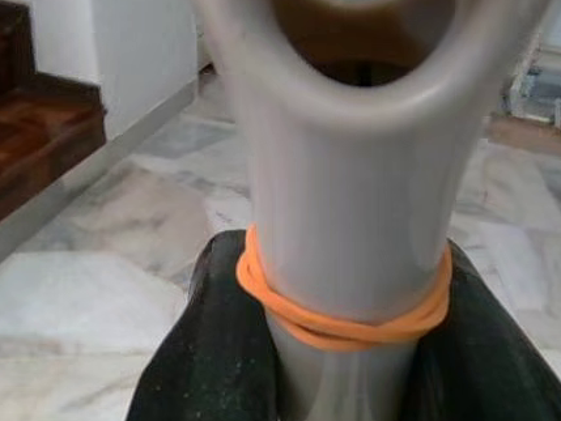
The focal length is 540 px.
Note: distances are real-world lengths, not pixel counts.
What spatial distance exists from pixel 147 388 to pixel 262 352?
15 millimetres

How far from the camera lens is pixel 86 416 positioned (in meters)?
0.845

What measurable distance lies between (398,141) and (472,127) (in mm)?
13

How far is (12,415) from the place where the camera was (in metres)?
0.837

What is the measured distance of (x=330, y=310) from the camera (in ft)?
0.200

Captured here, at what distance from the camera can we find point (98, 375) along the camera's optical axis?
0.905 metres

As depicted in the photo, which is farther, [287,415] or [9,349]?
[9,349]

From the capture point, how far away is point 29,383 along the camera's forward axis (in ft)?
2.892

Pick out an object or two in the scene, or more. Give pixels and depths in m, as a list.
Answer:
- cream broom handle (352, 156): 0.068 m

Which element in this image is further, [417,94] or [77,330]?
[77,330]

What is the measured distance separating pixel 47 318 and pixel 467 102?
41.62 inches

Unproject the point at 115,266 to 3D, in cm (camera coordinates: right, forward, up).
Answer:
(-34.6, 113.1, -11.7)

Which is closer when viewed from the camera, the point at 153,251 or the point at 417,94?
the point at 417,94

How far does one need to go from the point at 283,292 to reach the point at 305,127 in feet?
0.067

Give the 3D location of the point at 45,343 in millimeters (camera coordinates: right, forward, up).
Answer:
(-415, 948, -234)

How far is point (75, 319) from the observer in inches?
39.32

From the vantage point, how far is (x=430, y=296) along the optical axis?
6.4 centimetres

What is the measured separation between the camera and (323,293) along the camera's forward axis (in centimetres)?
6.0
